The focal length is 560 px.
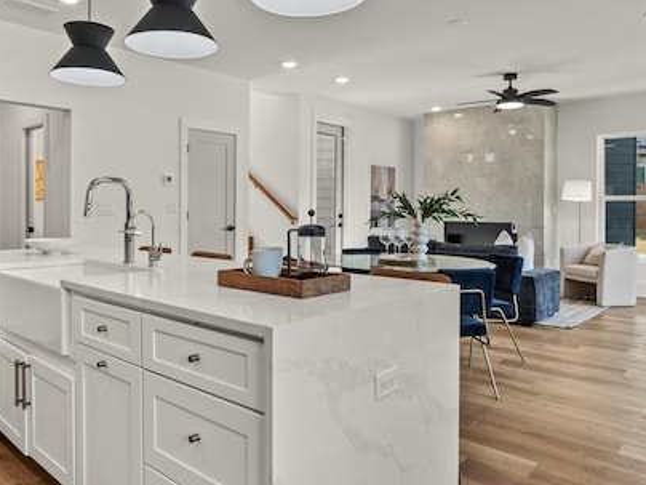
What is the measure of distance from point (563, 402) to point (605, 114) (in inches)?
243

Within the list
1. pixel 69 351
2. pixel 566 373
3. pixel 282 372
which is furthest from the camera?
pixel 566 373

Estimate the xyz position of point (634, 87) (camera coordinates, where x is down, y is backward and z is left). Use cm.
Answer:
(-200, -753, -397)

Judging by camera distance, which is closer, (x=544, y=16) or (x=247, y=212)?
(x=544, y=16)

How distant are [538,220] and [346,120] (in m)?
3.16

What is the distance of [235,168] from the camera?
6.49 meters

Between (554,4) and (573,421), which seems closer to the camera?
(573,421)

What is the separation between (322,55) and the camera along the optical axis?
5652mm

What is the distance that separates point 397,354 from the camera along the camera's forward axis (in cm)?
165

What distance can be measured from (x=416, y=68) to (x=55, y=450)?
5.43 meters

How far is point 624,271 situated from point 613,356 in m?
2.85

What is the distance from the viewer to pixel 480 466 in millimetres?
2586

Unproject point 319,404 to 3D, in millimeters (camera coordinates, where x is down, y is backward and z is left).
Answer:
(396, -1371, 13)

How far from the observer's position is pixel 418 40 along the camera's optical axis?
5.25 meters

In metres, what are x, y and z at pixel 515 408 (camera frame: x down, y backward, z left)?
(0.96, -3.34, -1.10)

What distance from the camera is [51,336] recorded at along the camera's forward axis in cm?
201

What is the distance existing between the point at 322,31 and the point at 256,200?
325 cm

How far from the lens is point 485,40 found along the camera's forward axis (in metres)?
5.29

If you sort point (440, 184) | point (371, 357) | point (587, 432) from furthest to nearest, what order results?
point (440, 184), point (587, 432), point (371, 357)

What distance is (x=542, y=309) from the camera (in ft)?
19.4

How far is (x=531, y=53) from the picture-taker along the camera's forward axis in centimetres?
580

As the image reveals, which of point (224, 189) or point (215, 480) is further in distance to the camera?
point (224, 189)

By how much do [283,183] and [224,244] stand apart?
155 centimetres
